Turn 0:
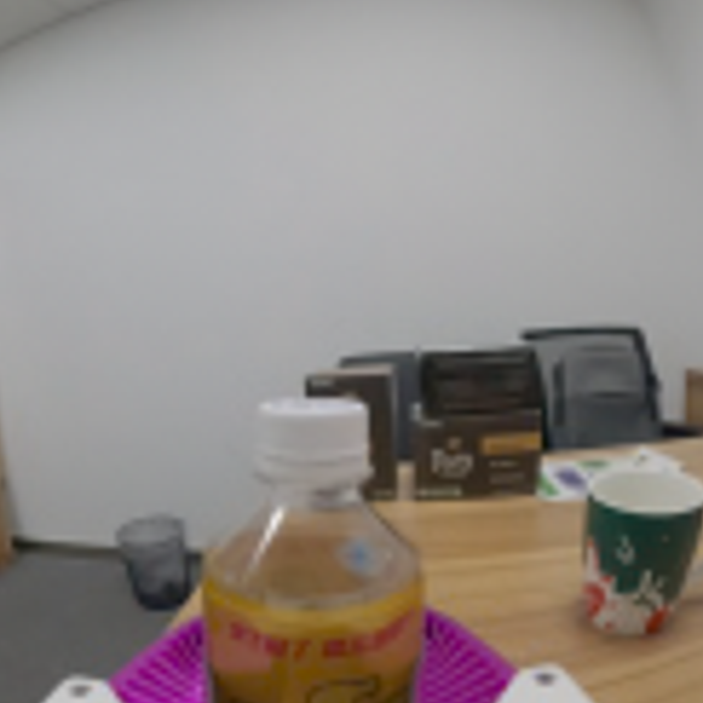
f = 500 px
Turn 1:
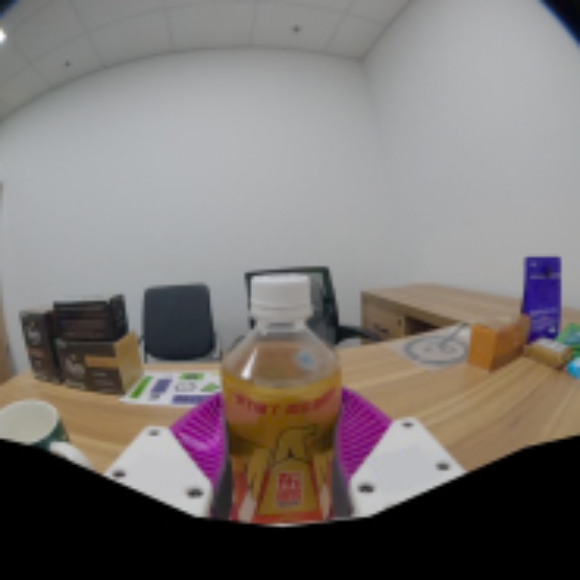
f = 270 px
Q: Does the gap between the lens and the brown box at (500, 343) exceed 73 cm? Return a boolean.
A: False
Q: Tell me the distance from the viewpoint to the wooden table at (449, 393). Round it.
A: About 35 cm.
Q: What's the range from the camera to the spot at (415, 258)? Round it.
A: About 157 cm.
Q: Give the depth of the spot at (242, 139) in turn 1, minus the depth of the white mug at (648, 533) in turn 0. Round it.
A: 124 cm.
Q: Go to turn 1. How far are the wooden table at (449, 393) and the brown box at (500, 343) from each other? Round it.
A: About 14 cm.
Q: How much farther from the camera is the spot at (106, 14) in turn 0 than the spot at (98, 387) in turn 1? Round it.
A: 126 cm.
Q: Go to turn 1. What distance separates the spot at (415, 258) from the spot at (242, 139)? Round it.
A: About 129 cm.
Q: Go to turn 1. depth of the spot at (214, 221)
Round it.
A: About 152 cm.
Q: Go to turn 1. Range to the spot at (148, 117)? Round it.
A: About 131 cm.
